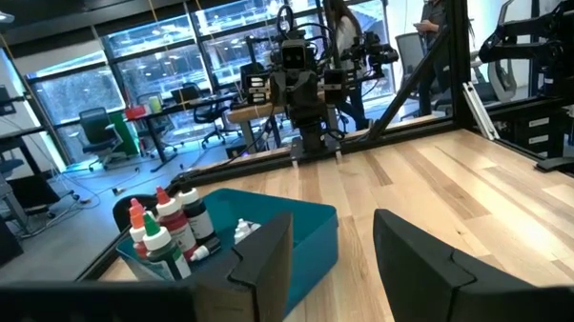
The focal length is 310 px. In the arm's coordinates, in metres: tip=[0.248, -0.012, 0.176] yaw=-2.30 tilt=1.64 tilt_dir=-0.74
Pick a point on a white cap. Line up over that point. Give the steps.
White cap: pixel (155, 241)
Going straight down, the gripper lands: below the image
Gap right in the image ≈ -0.202 m
Gap up in the image ≈ 0.208 m
Image right, in the arm's axes = (cos(yaw), sin(yaw)) = (cos(-2.30), sin(-2.30)) = (-0.666, -0.746)
Image up, in the arm's axes = (-sin(yaw), cos(yaw)) = (0.746, -0.666)
Move = gap right × image right + gap up × image up = -0.202 × (-0.666, -0.746) + 0.208 × (0.746, -0.666) = (0.290, 0.012) m
New position = tip + move = (0.248, -0.012) + (0.290, 0.012) = (0.538, 0.000) m
Length of the move = √(0.290² + 0.012²) = 0.290 m
Lined up already (within 0.02 m)? 0.290 ≥ 0.02, so no
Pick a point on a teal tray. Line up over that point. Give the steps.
Teal tray: pixel (234, 205)
Going straight down, the gripper lands: below the image
Gap right in the image ≈ -0.164 m
Gap up in the image ≈ 0.386 m
Image right, in the arm's axes = (cos(yaw), sin(yaw)) = (cos(-2.30), sin(-2.30)) = (-0.666, -0.746)
Image up, in the arm's axes = (-sin(yaw), cos(yaw)) = (0.746, -0.666)
Move = gap right × image right + gap up × image up = -0.164 × (-0.666, -0.746) + 0.386 × (0.746, -0.666) = (0.397, -0.135) m
New position = tip + move = (0.248, -0.012) + (0.397, -0.135) = (0.645, -0.147) m
Length of the move = √(0.397² + (-0.135)²) = 0.419 m
Lined up already (within 0.02 m)? 0.419 ≥ 0.02, so no
